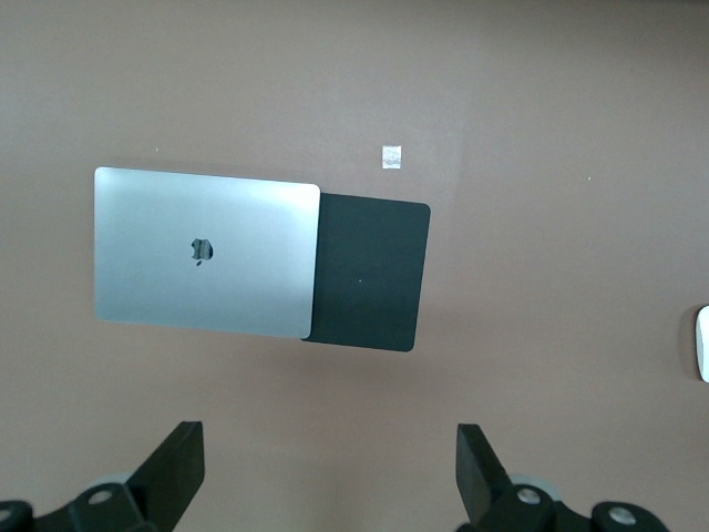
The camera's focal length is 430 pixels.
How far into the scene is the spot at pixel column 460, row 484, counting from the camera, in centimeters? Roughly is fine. 14cm
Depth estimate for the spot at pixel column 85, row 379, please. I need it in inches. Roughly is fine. 24in
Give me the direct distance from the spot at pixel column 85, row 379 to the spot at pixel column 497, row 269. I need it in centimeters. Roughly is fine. 61cm
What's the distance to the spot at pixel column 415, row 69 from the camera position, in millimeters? 552mm
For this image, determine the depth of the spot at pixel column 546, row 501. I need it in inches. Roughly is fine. 4in
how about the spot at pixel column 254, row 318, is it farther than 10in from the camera yes
